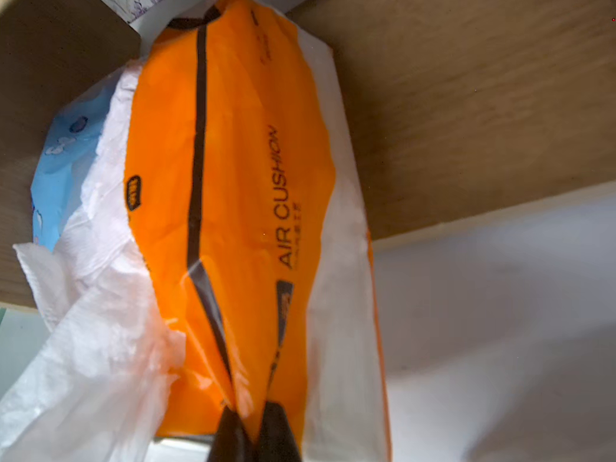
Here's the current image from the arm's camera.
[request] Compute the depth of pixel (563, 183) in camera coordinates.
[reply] Looks like 0.147 m.
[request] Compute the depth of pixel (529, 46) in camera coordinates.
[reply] Looks like 0.165 m.
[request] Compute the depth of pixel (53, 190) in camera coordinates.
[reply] Looks like 0.206 m.
